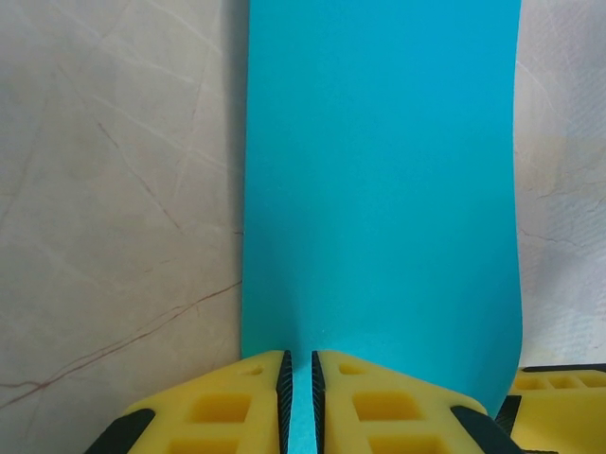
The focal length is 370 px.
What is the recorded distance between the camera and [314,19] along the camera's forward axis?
0.075 m

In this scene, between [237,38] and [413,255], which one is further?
[413,255]

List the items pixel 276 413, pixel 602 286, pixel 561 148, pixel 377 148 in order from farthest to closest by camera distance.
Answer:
pixel 602 286, pixel 561 148, pixel 377 148, pixel 276 413

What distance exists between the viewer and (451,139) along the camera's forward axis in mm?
110

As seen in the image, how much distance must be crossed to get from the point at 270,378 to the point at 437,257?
0.071 m

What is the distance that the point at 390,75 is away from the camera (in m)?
0.090

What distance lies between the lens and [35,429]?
6.3cm

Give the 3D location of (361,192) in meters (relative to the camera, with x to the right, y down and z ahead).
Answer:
(0.016, -0.009, 0.093)

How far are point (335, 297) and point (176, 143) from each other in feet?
0.180

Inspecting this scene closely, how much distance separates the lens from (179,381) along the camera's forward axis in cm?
7.7

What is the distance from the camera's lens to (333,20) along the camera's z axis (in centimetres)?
7.7

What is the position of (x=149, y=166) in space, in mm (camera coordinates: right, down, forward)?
(-26, -11, 64)

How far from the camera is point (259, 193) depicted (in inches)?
3.05

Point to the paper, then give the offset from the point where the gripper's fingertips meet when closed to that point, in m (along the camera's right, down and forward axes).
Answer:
(379, 170), offset (0.020, -0.050, 0.003)

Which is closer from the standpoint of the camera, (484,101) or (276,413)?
(276,413)

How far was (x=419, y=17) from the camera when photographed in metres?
0.092

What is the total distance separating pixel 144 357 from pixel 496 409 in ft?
0.438
